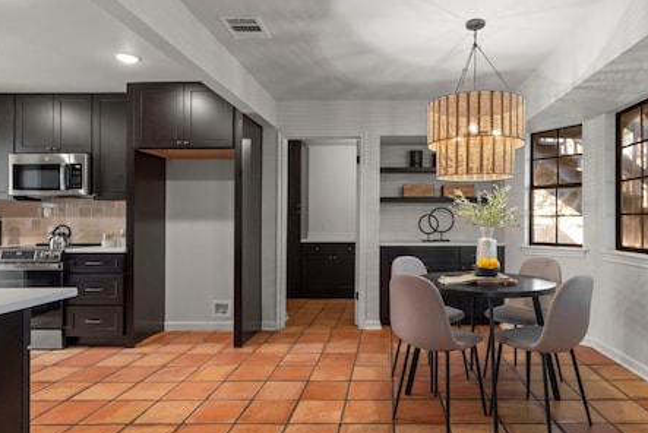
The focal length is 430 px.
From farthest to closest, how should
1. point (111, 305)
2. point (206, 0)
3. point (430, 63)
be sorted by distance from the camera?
point (111, 305) > point (430, 63) > point (206, 0)

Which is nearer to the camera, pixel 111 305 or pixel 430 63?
pixel 430 63

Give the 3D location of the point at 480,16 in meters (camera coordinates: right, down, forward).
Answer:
(1.00, -1.26, 2.65)

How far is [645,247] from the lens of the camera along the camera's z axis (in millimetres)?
3030

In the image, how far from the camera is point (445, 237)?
5.15m

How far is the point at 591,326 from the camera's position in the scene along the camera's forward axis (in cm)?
360

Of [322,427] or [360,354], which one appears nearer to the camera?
[322,427]

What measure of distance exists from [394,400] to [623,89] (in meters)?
2.66

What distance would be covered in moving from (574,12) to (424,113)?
2107mm

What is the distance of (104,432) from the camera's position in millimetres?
2503

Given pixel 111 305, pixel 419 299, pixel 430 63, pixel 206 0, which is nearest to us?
pixel 419 299

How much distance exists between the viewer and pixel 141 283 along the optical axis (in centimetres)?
429

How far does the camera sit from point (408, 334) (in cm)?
242

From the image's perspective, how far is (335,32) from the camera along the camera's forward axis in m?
3.04

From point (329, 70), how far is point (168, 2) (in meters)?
1.49

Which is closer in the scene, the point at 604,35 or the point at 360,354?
the point at 604,35

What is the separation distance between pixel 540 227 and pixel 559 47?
6.16ft

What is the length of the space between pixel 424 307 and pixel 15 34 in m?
3.22

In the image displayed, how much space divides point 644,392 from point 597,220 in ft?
4.89

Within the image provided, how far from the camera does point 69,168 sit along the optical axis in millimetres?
4347

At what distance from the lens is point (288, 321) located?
5.04 m

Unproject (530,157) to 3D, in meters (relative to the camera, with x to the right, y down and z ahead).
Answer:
(2.20, -0.63, 4.34)

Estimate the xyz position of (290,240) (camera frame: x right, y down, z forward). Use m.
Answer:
(-0.45, 0.36, 6.36)
